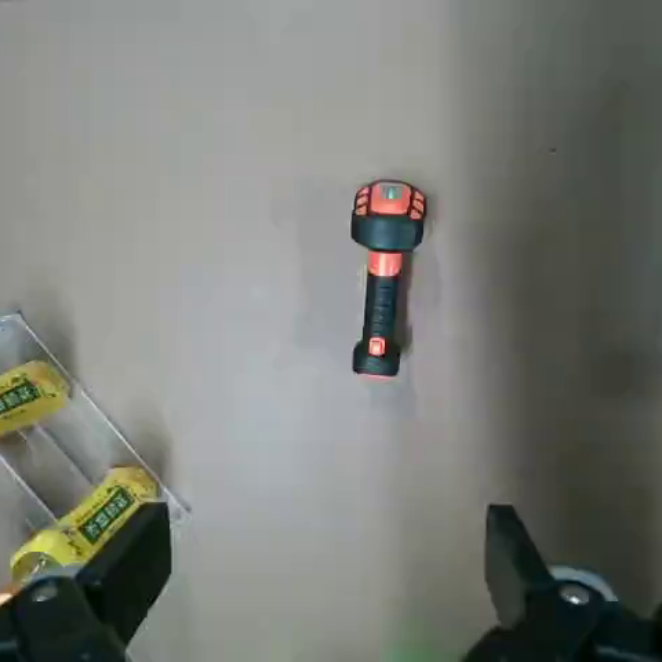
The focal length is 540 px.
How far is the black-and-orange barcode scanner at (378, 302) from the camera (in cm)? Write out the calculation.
True span ≈ 19.1 cm
Opposite edges: (370, 374), (392, 181)
Span in the image = √((392 − 370)² + (374 − 181)²) = 194 px
Distance = focal length × true span / span in the image = 540 × 19.1 / 194 = 53.2 cm
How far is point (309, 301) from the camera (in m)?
0.59
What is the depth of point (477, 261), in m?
0.58
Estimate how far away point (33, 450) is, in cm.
63.9
